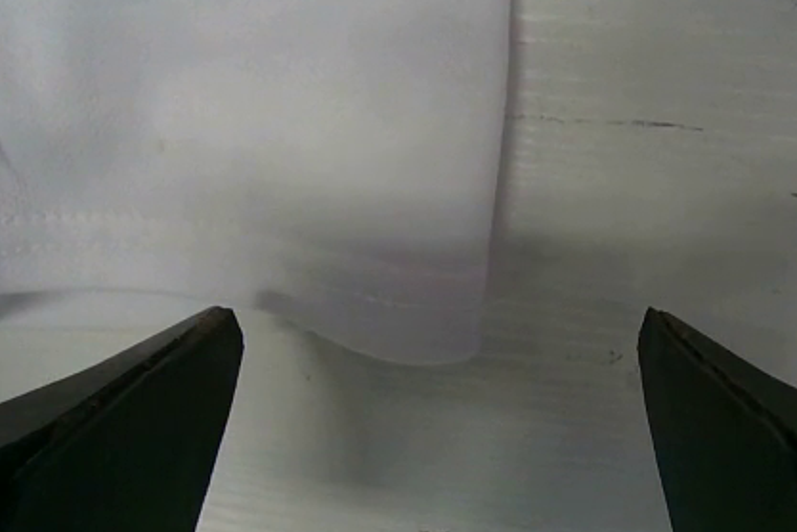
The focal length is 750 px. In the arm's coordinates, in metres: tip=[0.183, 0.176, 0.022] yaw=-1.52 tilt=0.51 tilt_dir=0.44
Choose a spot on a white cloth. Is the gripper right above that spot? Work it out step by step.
White cloth: at (205, 6)
Spot straight below the gripper: (454, 299)
Error right in the picture ≈ -0.049 m
Error up in the picture ≈ 0.060 m
Picture right, in the arm's axes = (cos(yaw), sin(yaw)) = (cos(-1.52), sin(-1.52)) = (0.051, -0.999)
Picture up, in the arm's axes = (-sin(yaw), cos(yaw)) = (0.999, 0.051)
Move = error right × picture right + error up × picture up = -0.049 × (0.051, -0.999) + 0.060 × (0.999, 0.051) = (0.057, 0.052) m
New position = tip + move = (0.183, 0.176) + (0.057, 0.052) = (0.240, 0.228) m
Distance to move = √(0.057² + 0.052²) = 0.077 m
Lined up (within 0.02 m)? 0.077 ≥ 0.02, so no
